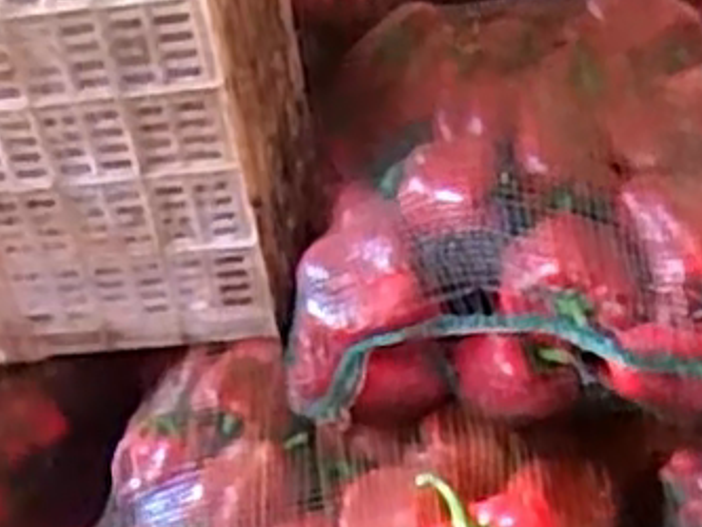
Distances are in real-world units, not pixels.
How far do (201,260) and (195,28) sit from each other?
24.0 centimetres

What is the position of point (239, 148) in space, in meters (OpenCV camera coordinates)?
(-0.096, -0.099, 1.140)

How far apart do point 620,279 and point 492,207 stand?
0.12 meters

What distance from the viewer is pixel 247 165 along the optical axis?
3.799 ft

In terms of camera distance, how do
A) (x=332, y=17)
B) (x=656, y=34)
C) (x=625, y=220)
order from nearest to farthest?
(x=625, y=220)
(x=656, y=34)
(x=332, y=17)

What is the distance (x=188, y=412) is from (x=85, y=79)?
322 millimetres

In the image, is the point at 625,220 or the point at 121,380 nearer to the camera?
the point at 625,220

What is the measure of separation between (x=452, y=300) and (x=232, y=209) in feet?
0.76

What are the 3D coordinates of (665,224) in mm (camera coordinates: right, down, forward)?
(249, -31, 1060)

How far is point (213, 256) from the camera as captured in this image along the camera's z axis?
3.985ft

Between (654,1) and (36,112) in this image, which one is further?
(654,1)

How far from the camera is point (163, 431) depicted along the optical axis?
3.988 ft

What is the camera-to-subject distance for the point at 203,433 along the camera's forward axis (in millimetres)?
1196

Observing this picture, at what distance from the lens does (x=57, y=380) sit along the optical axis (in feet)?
4.39

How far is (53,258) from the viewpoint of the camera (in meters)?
1.24

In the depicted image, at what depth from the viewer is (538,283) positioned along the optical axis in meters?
1.05

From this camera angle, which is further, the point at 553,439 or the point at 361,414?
the point at 553,439

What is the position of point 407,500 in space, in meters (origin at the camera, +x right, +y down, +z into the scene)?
(0.045, 0.187, 1.047)

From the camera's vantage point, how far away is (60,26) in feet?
3.57

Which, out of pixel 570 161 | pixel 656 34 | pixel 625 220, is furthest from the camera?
pixel 656 34

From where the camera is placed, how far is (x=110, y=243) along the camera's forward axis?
1224 millimetres

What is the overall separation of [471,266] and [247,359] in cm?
29.7

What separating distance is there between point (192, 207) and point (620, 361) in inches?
15.80
